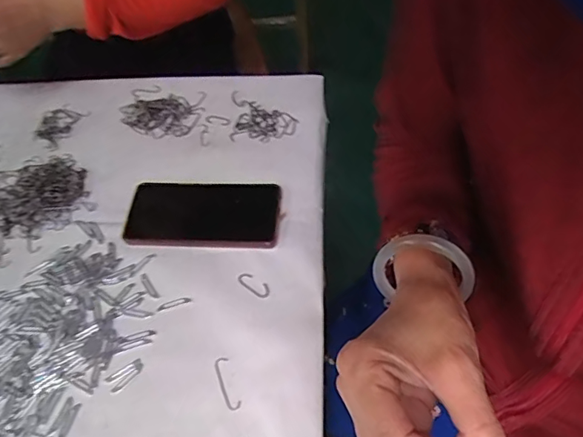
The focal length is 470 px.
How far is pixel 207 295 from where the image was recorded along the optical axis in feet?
1.540

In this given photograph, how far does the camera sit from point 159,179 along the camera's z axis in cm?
54.4

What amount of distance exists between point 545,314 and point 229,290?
0.938ft

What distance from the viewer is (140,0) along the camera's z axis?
571mm

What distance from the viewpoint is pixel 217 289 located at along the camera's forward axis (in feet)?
1.550

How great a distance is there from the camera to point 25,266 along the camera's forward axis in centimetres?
49.3

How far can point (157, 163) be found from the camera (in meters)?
0.561

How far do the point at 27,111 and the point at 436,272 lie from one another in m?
0.556

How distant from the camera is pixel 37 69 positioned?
1.935ft

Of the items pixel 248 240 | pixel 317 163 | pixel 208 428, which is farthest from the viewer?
pixel 317 163

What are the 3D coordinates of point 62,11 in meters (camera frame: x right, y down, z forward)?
(-0.258, -0.233, 0.533)

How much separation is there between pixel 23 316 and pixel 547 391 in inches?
18.42

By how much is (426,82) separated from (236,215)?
0.260m

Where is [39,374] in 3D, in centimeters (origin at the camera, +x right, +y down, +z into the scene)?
(-23.0, 14.3, 43.2)

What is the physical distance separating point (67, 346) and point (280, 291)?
0.206m

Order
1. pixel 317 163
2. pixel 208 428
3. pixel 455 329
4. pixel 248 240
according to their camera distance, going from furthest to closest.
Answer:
pixel 317 163 > pixel 248 240 > pixel 208 428 > pixel 455 329

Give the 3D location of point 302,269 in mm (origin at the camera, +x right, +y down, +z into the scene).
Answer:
(11, 51, 479)

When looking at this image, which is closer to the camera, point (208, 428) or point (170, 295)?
point (208, 428)

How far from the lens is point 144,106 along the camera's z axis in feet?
1.992

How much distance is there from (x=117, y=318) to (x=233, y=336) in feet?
0.379

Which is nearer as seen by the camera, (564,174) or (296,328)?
(564,174)

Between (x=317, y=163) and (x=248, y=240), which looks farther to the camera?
(x=317, y=163)

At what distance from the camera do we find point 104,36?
1.955ft
